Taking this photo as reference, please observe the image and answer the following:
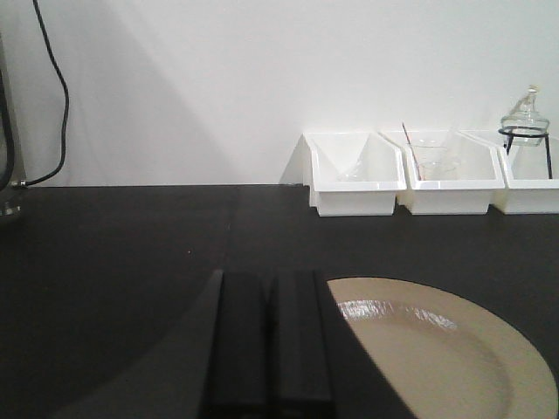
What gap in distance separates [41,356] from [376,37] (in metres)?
0.774

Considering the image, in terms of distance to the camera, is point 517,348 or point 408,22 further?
point 408,22

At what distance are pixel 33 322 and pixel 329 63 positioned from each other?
683 mm

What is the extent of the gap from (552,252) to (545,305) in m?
0.157

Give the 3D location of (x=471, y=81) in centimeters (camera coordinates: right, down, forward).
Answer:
(41.2, -22.1, 88.8)

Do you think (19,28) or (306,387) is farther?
(19,28)

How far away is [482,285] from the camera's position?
52.3cm

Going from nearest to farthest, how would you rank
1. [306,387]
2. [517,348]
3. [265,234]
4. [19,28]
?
1. [306,387]
2. [517,348]
3. [265,234]
4. [19,28]

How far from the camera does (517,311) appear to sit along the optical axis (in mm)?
472

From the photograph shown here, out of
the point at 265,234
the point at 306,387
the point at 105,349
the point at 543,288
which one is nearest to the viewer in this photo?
the point at 306,387

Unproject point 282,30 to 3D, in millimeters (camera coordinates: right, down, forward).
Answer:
(26, -317, 857)

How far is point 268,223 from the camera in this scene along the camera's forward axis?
0.724 m

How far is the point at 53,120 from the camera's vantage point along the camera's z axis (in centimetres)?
90.5

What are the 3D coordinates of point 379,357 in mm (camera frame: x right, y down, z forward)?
(91, 139, 360)

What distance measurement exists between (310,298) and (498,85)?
947 mm

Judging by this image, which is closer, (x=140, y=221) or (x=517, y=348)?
(x=517, y=348)

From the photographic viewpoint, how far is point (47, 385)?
14.88 inches

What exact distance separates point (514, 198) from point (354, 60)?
394 mm

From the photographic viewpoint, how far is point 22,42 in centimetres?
85.9

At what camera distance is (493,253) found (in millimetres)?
606

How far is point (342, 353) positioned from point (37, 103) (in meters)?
0.972

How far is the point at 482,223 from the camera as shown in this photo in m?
0.709

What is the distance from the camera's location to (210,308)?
0.097 meters
